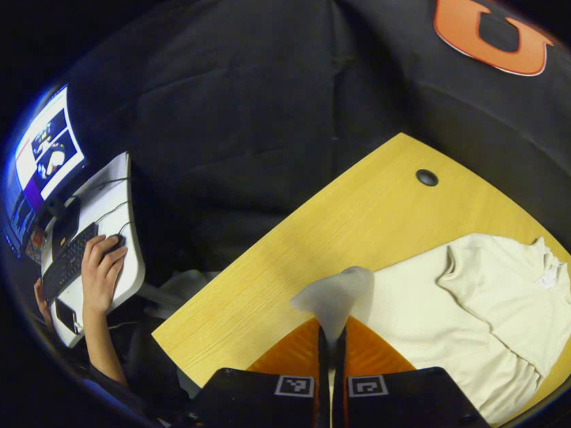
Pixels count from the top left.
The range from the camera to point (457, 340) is 7 in.
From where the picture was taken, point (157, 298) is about 37 in away.
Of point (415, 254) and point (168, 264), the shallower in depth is point (415, 254).
